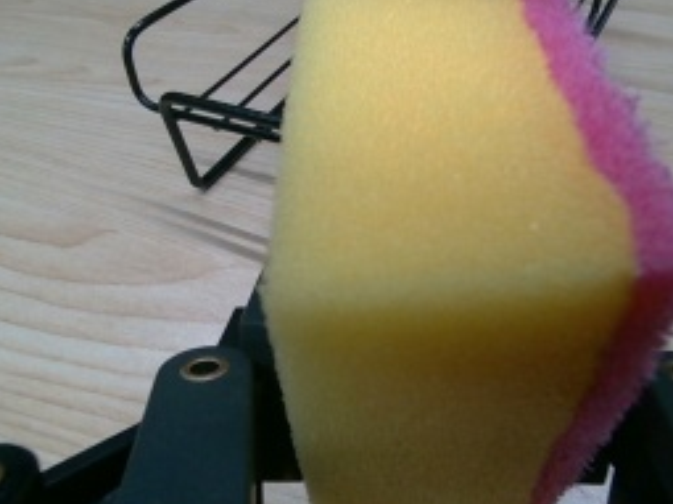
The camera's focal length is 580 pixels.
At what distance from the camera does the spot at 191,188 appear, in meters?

0.232 m

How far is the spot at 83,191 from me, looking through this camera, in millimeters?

239 mm

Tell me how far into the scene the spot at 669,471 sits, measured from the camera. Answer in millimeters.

60 mm

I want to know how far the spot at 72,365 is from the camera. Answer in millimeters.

180 mm

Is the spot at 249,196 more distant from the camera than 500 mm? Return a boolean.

false

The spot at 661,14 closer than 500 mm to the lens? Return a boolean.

true

